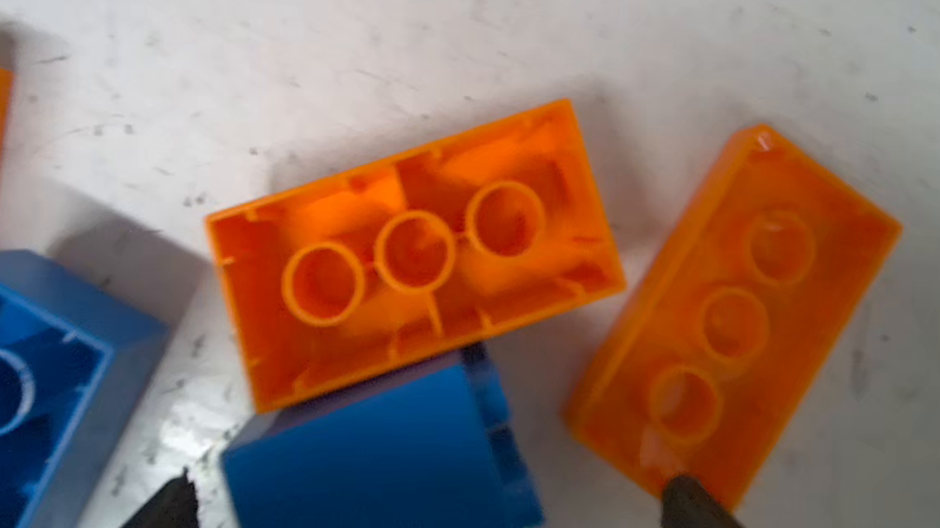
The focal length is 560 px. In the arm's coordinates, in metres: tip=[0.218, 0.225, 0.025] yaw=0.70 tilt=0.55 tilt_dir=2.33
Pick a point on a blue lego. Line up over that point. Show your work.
Blue lego: at (379, 516)
Where the gripper would land: (426, 504)
Offset right in the picture ≈ -0.007 m
Offset up in the picture ≈ 0.003 m
Picture right, in the arm's axes = (cos(yaw), sin(yaw)) = (cos(0.70), sin(0.70)) = (0.765, 0.644)
Picture up, in the arm's axes = (-sin(yaw), cos(yaw)) = (-0.644, 0.765)
Move = offset right * picture right + offset up * picture up = -0.007 * (0.765, 0.644) + 0.003 * (-0.644, 0.765) = (-0.007, -0.002) m
Target = tip + move = (0.218, 0.225) + (-0.007, -0.002) = (0.211, 0.223) m
Length of the move = sqrt((-0.007)^2 + (-0.002)^2) = 0.007 m
Lined up before moving (within 0.02 m)? 0.007 < 0.02, so yes
